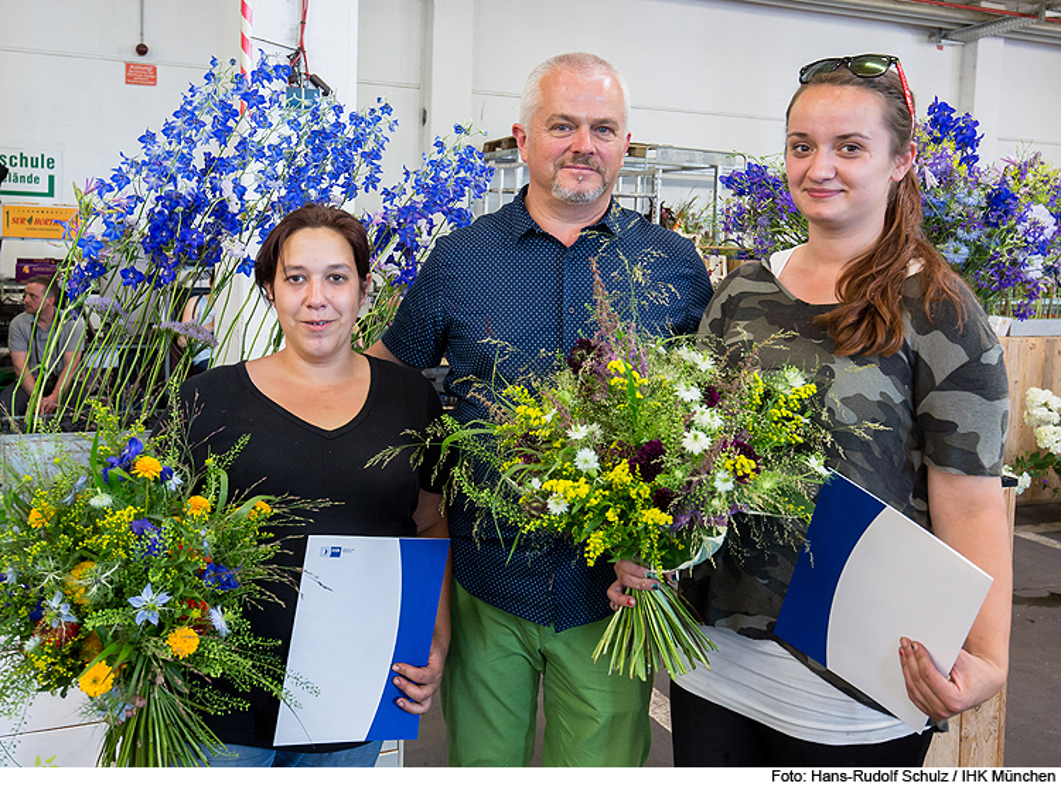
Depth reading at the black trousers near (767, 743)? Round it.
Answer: 6ft.
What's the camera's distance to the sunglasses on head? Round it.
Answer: 6ft.
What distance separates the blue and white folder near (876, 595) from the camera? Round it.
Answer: 6ft.
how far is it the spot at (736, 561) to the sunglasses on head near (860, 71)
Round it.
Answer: 2ft.
